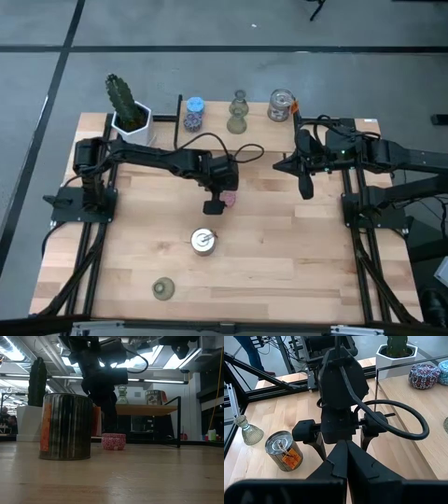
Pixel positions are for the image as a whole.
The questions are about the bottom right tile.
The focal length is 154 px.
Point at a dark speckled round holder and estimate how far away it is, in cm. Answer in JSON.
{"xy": [424, 375], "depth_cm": 33.7}
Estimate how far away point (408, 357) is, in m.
0.49
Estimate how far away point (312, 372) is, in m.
0.74
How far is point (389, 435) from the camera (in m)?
0.46
